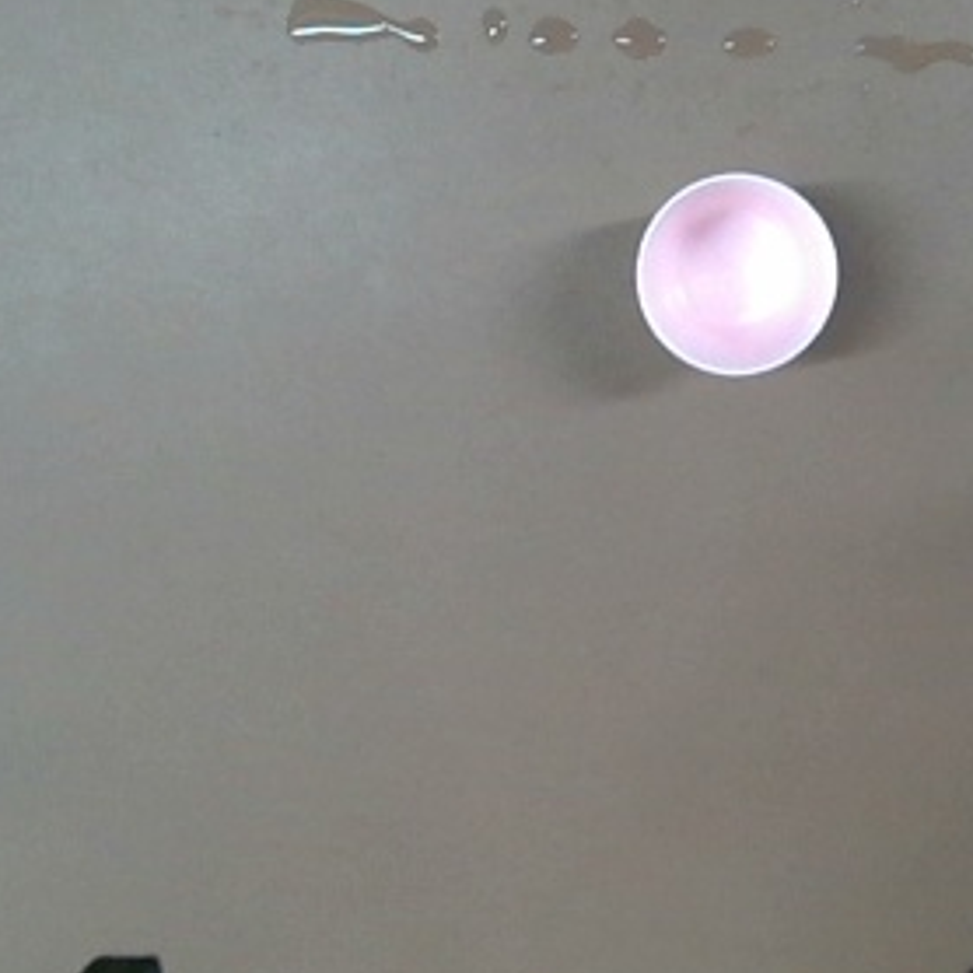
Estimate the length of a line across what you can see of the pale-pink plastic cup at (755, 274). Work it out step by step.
Real span ≈ 8.3 cm
Opposite edges: (638, 274), (838, 274)
Span in the image = 838 - 638 = 200 px
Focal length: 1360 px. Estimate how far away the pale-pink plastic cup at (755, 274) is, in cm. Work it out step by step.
Distance from the camera = focal length · real span / span in the image = 1360 · 8.3 / 200 = 56.4 cm
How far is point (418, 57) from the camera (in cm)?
58.6
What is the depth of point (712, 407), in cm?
61.8
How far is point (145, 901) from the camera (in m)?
0.678
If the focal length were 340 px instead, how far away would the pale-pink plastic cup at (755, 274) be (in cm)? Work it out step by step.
Distance from the camera = focal length · real span / span in the image = 340 · 8.3 / 200 = 14.1 cm
